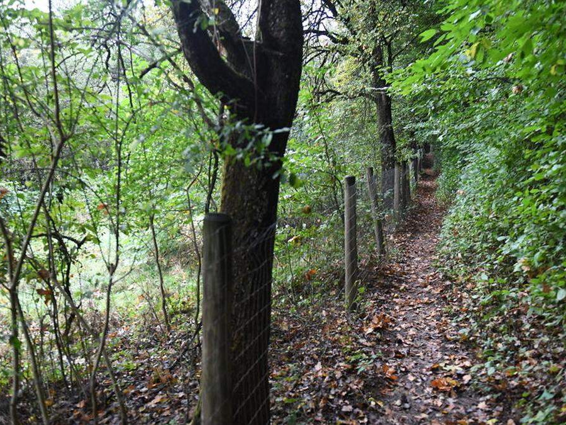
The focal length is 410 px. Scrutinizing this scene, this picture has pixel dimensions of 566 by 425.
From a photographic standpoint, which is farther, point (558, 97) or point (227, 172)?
point (558, 97)

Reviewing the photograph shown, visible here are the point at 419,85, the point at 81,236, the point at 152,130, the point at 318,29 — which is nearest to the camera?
the point at 152,130

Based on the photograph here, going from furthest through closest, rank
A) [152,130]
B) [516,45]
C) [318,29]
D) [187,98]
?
1. [318,29]
2. [516,45]
3. [187,98]
4. [152,130]

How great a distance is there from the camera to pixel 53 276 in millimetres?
3270

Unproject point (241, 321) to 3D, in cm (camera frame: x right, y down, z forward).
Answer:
(-29, 76, 284)

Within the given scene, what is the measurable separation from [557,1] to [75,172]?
4286mm

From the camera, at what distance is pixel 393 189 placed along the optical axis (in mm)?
11229

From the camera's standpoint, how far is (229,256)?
2.18 m

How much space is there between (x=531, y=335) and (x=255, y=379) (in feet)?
9.27

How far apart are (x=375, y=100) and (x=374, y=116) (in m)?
2.12

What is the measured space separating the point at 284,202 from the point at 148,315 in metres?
3.27

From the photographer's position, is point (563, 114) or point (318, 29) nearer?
point (563, 114)

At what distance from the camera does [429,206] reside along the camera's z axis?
15765 millimetres

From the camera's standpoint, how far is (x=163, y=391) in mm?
4409

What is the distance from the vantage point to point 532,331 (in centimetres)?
404

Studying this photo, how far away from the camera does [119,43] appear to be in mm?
3053

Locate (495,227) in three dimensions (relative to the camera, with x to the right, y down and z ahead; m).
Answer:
(3.10, 0.22, 6.01)

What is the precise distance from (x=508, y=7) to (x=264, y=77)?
221 cm

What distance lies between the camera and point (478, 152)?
9.00 m

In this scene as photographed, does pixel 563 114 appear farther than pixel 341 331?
No

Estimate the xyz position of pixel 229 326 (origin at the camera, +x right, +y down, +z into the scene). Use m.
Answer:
(-0.29, 0.62, 2.21)

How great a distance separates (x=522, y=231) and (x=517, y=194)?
0.77 m

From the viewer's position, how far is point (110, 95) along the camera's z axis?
170 inches
